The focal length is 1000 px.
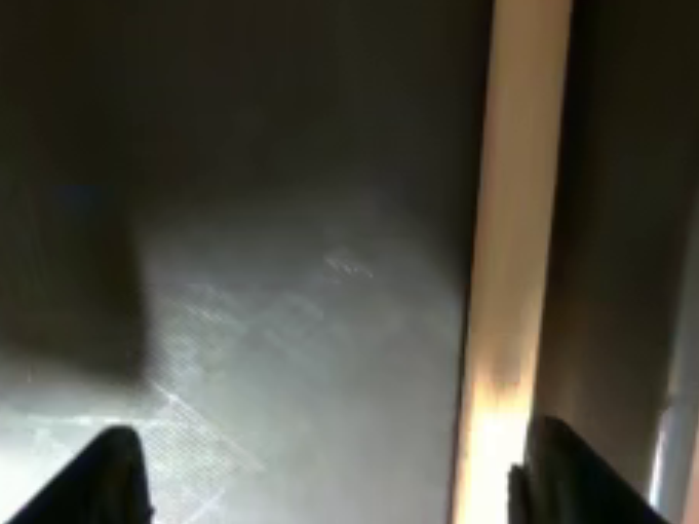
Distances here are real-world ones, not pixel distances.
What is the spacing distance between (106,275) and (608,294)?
0.176ft

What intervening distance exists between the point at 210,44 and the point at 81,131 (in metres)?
0.015

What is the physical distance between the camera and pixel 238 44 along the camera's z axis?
96 mm

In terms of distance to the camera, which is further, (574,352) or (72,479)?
(574,352)

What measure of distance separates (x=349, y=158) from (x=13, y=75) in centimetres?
3.4

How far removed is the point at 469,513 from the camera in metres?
0.119

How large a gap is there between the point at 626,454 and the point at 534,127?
41mm

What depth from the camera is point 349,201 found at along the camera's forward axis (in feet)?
0.345

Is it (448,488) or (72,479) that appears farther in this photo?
(448,488)

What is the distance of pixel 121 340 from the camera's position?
106 millimetres

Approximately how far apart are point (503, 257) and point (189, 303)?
3.3 centimetres

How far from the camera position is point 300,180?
0.338 feet

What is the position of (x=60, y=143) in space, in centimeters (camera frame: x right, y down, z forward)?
(-2.9, -1.2, 9.7)

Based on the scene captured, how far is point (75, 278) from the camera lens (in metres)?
0.103

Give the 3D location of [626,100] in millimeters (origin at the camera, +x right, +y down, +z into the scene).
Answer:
(29, -17, 103)

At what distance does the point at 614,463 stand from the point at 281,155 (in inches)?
2.05

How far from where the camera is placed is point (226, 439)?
0.371 feet

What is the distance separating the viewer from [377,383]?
11.4cm

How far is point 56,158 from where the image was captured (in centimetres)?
9.7

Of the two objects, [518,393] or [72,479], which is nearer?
[72,479]

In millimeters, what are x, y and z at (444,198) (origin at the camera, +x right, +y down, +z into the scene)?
(10, -7, 107)
